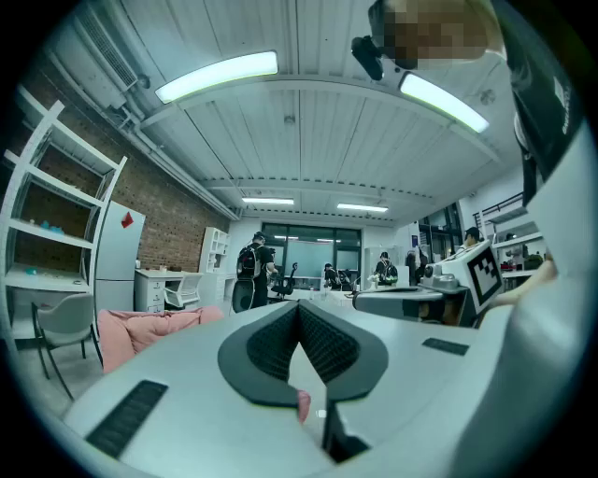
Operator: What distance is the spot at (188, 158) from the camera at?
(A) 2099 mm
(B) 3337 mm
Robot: (A)
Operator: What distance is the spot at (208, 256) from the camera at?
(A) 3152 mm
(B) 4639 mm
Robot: (A)
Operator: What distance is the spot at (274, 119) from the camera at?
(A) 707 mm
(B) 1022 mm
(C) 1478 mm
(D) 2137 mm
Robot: (C)
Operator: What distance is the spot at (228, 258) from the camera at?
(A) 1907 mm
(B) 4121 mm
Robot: (B)
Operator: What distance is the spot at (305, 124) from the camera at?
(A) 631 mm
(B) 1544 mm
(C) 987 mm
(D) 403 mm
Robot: (B)
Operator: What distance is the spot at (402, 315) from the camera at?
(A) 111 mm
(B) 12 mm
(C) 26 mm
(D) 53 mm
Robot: (A)
